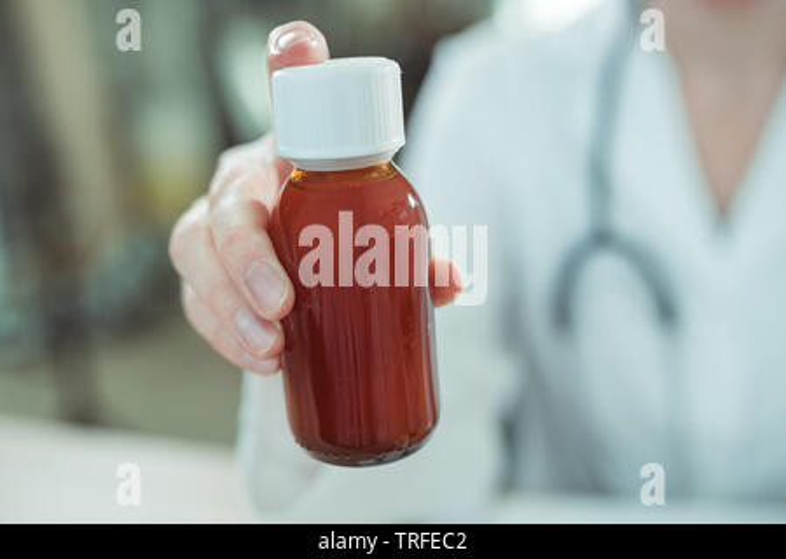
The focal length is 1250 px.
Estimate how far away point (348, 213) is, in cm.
35.0
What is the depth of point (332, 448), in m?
0.366
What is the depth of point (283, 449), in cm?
51.1
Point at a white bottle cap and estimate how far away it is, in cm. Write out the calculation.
Location: (339, 114)
Edge pixels: (275, 123), (400, 103)
Size in the image = √((400 - 275)² + (123 - 103)²) = 127 px
Actual size ≈ 3.5 cm
Distance from the camera = focal length · actual size / size in the image = 1250 · 3.5 / 127 = 34.4 cm
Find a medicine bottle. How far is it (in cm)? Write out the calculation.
Location: (353, 268)
Edge pixels: (336, 62), (367, 463)
Size in the image = √((367 - 336)² + (463 - 62)²) = 402 px
Actual size ≈ 11.5 cm
Distance from the camera = focal length · actual size / size in the image = 1250 · 11.5 / 402 = 35.8 cm
